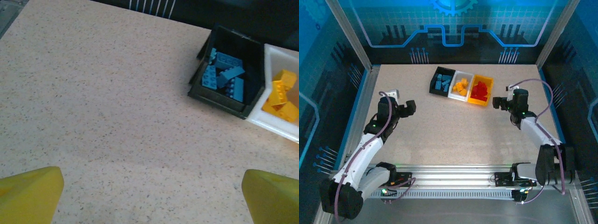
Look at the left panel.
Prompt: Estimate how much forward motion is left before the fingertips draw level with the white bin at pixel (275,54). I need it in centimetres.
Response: Approx. 34.4 centimetres.

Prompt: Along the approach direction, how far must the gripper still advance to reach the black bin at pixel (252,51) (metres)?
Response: Approx. 0.358 metres.

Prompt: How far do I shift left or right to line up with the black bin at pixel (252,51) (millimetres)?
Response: 223 millimetres to the right.

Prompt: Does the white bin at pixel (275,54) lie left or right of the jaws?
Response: Right.

